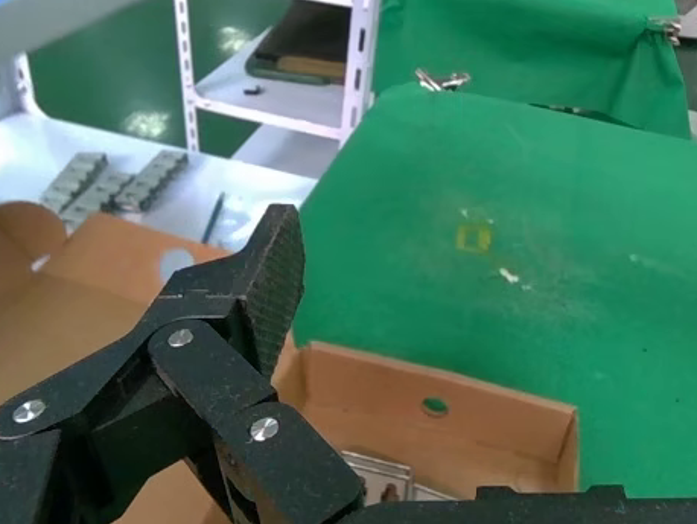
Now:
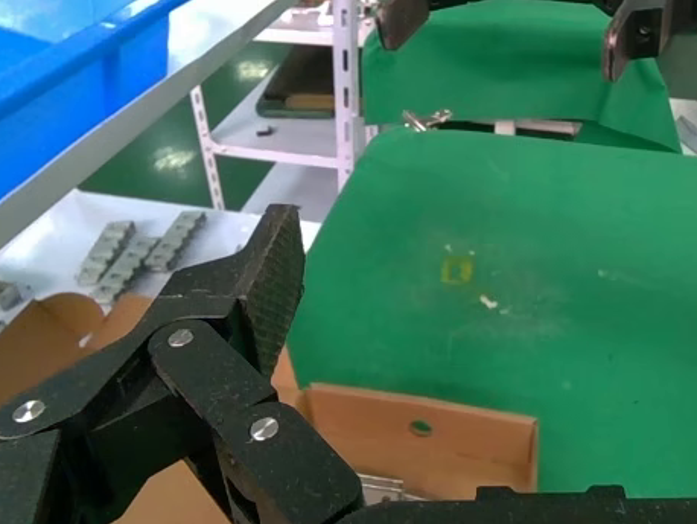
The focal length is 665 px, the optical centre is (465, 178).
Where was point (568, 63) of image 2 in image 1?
[584, 49]
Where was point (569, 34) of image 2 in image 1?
[590, 17]
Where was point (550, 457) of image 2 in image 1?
[580, 455]
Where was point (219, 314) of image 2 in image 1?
on the gripper
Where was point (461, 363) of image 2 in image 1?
[478, 339]
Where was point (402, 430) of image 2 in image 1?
[413, 407]
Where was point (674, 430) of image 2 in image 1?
out of view
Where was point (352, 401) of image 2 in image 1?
[357, 367]
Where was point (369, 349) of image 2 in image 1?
[372, 313]
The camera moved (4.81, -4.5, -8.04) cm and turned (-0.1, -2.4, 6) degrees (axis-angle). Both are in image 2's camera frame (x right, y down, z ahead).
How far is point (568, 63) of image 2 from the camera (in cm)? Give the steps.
In image 1: (584, 49)
Lens distortion: small
With the camera's turn undone = (584, 49) rotated by (0.1, 2.4, -6) degrees = (599, 33)
Shift in x = 599 − 568 = 31 px
Pixels from centre = 599 − 465 = 134 px
Depth = (focal length × move right − pixels from centre × move ahead) ÷ shift = (665 × 4.81 − 134 × (-8.04)) ÷ 31 = (3198.65 − (-1077.36)) ÷ 31 = 4276.01 ÷ 31 = 137.9 cm
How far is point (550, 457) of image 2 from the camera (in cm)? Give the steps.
In image 1: (580, 455)
Lens distortion: small
With the camera's turn undone = (580, 455) rotated by (0.1, 2.4, -6) degrees = (637, 441)
Shift in x = 637 − 550 = 87 px
Pixels from centre = 637 − 465 = 172 px
Depth = (focal length × move right − pixels from centre × move ahead) ÷ shift = (665 × 4.81 − 172 × (-8.04)) ÷ 87 = (3198.65 − (-1382.88)) ÷ 87 = 4581.53 ÷ 87 = 52.7 cm
